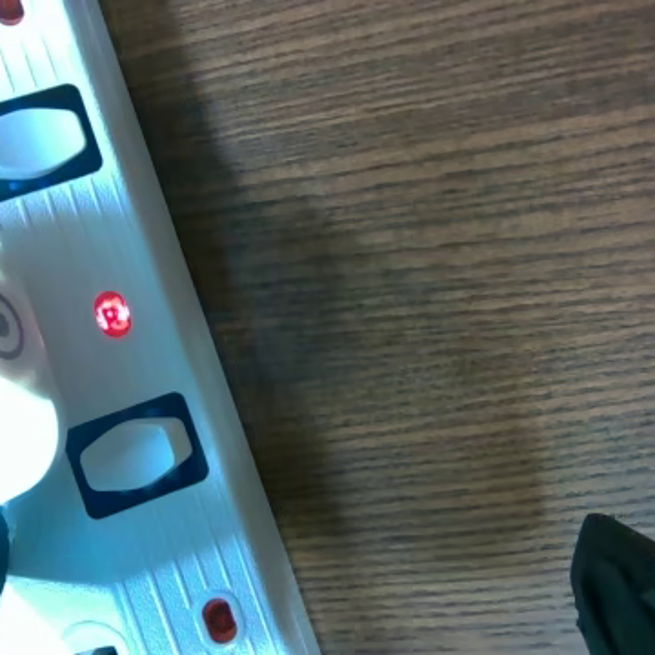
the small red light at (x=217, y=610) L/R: left
